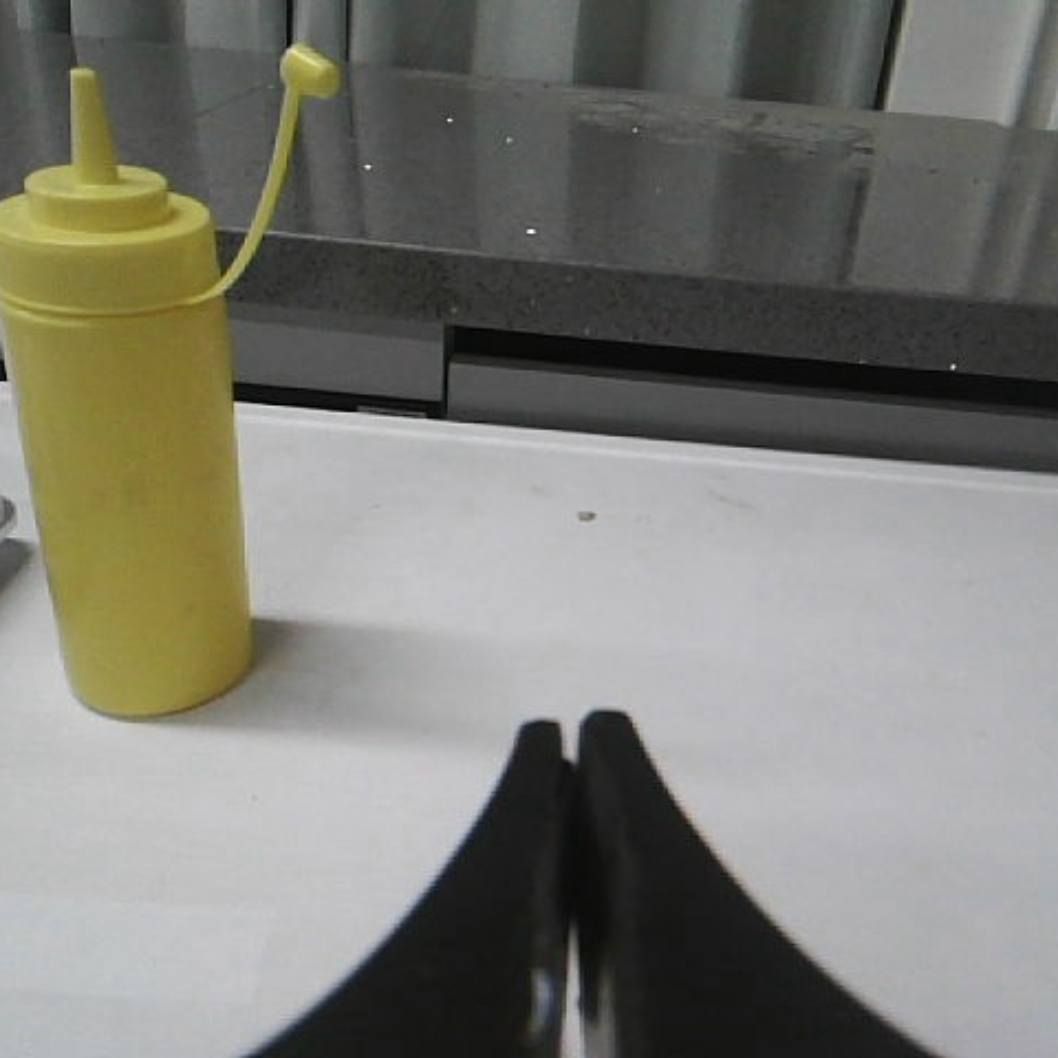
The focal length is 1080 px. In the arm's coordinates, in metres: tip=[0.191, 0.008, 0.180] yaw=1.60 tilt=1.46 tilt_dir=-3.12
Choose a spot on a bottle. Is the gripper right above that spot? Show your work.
Bottle: pixel (106, 281)
Where the gripper would land: below the picture
Gap right in the picture ≈ -0.131 m
Gap up in the picture ≈ 0.200 m
Picture right, in the arm's axes = (cos(yaw), sin(yaw)) = (cos(1.60), sin(1.60)) = (-0.029, 1.000)
Picture up, in the arm's axes = (-sin(yaw), cos(yaw)) = (-1.000, -0.029)
Move = gap right * picture right + gap up * picture up = -0.131 * (-0.029, 1.000) + 0.200 * (-1.000, -0.029) = (-0.196, -0.137) m
Target = tip + move = (0.191, 0.008) + (-0.196, -0.137) = (-0.005, -0.129) m
Distance to move = sqrt((-0.196)^2 + (-0.137)^2) = 0.239 m
Lined up (within 0.02 m)? 0.239 >= 0.02, so no
